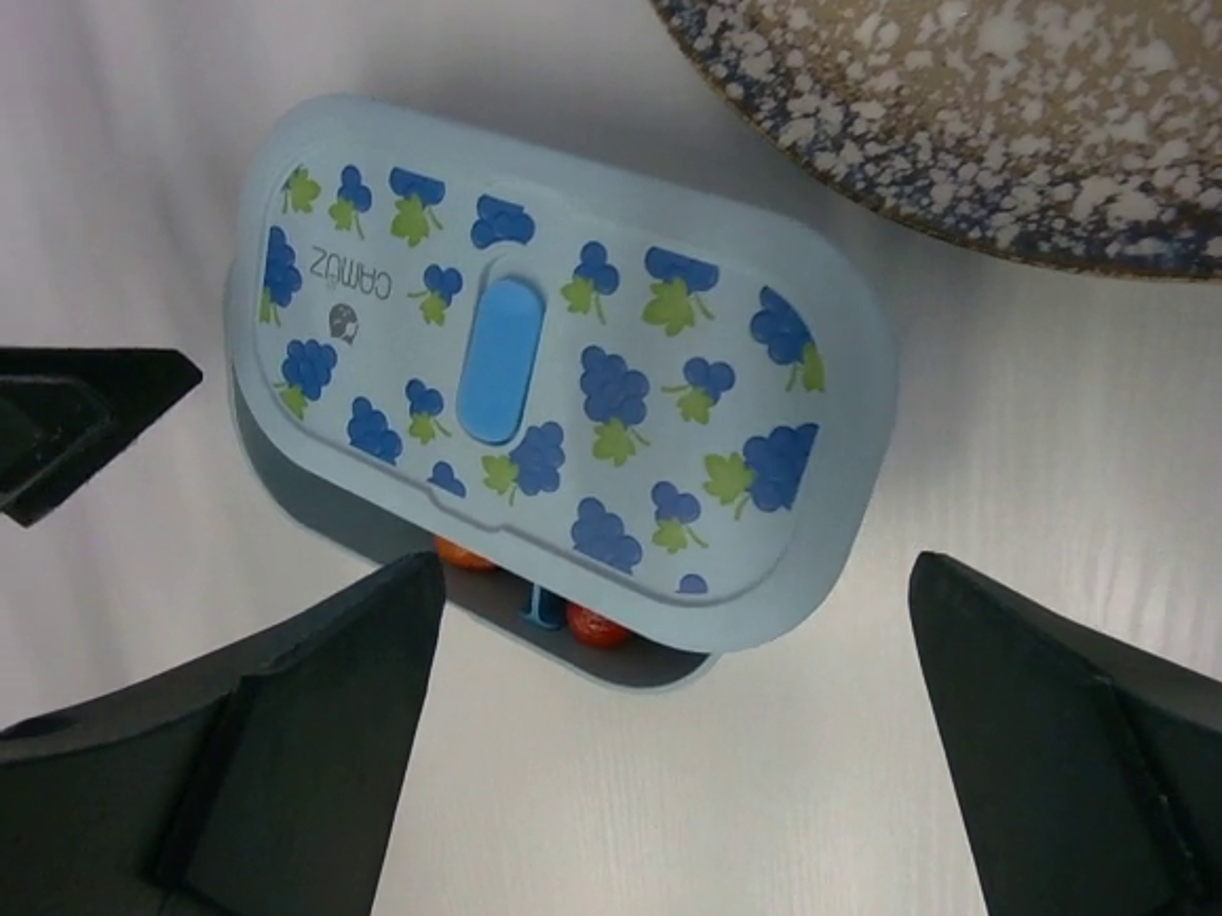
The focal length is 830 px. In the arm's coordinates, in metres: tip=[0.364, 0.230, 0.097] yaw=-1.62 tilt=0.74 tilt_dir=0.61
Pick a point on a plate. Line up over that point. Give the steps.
Plate: at (1119, 112)
Going straight down, the gripper lands at: (755, 511)
Error right in the picture ≈ 0.058 m
Error up in the picture ≈ 0.081 m
Picture right, in the arm's axes = (cos(yaw), sin(yaw)) = (cos(-1.62), sin(-1.62)) = (-0.049, -0.999)
Picture up, in the arm's axes = (-sin(yaw), cos(yaw)) = (0.999, -0.049)
Move = error right × picture right + error up × picture up = 0.058 × (-0.049, -0.999) + 0.081 × (0.999, -0.049) = (0.078, -0.062) m
Goal = tip + move = (0.364, 0.230) + (0.078, -0.062) = (0.442, 0.168) m
Distance to move = √(0.078² + (-0.062)²) = 0.100 m
Lined up before moving (within 0.02 m)? 0.100 ≥ 0.02, so no
